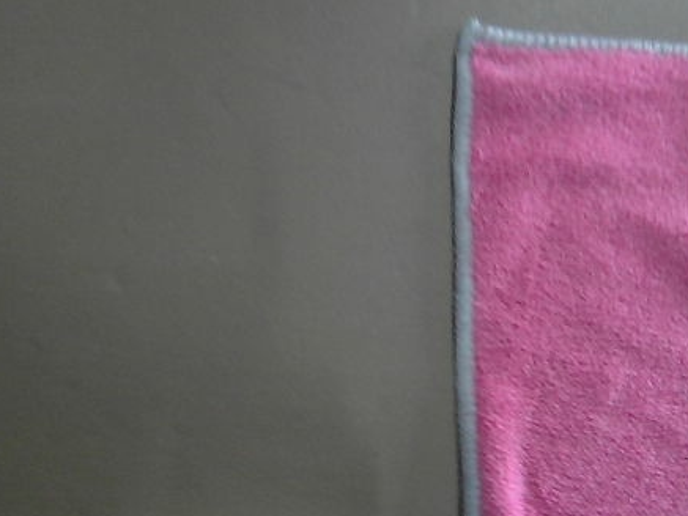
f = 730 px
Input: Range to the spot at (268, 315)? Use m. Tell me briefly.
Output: I'd estimate 0.236 meters.
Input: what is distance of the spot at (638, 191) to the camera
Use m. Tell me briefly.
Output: About 0.259 meters.
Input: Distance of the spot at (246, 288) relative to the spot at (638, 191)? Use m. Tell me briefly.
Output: I get 0.143 meters.
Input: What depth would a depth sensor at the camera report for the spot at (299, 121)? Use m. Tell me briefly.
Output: Close to 0.251 meters.
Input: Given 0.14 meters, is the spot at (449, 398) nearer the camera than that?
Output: No
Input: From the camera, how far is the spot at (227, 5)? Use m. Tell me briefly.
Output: About 0.257 meters.
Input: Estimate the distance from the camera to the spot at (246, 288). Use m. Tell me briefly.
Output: About 0.237 meters from the camera.
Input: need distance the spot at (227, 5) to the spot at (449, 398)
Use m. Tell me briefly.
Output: approx 0.152 meters
